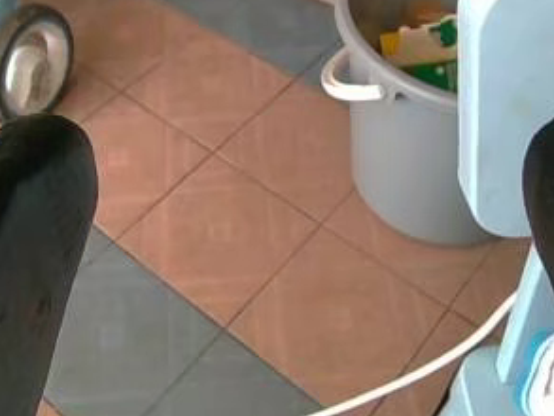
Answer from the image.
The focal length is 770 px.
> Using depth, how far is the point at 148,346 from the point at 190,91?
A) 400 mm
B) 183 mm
A
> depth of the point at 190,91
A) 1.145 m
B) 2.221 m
A
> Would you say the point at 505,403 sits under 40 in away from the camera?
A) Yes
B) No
A
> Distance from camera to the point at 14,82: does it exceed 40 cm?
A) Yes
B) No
A
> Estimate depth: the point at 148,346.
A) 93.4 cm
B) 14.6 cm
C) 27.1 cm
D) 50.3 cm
A
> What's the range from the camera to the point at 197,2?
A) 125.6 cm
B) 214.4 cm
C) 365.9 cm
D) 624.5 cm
A
